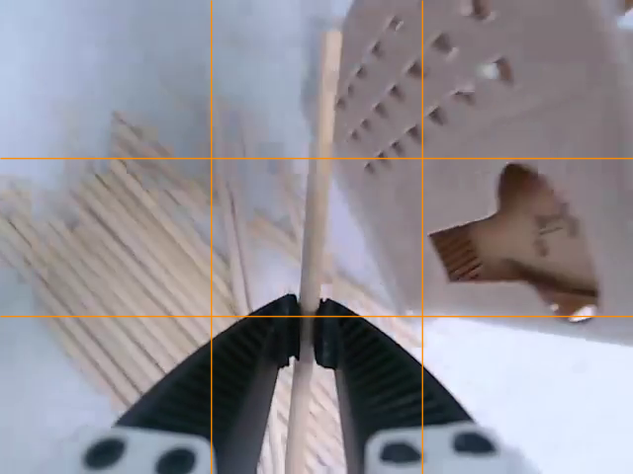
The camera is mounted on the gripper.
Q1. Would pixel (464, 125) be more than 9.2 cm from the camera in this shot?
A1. yes

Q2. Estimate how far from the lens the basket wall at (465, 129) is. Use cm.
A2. about 13.4 cm

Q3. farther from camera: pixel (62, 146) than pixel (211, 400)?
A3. yes

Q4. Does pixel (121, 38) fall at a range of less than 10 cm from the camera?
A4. no

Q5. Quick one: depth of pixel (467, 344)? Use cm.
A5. about 22.7 cm

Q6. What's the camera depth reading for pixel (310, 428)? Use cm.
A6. about 20.8 cm

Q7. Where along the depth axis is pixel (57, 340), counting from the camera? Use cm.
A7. about 19.2 cm

